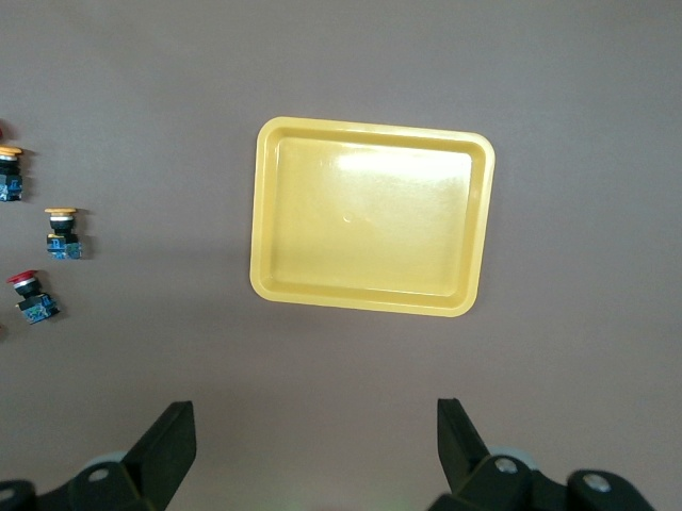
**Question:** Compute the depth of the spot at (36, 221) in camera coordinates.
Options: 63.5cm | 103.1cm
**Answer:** 63.5cm

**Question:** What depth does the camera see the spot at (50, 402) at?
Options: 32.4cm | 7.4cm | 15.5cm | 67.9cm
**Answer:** 67.9cm

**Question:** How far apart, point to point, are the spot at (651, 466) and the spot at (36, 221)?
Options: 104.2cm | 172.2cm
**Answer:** 104.2cm

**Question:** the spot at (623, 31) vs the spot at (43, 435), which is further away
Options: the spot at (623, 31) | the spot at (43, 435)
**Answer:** the spot at (43, 435)

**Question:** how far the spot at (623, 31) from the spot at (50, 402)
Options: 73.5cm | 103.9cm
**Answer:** 103.9cm

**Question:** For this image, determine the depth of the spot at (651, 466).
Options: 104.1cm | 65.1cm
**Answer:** 65.1cm

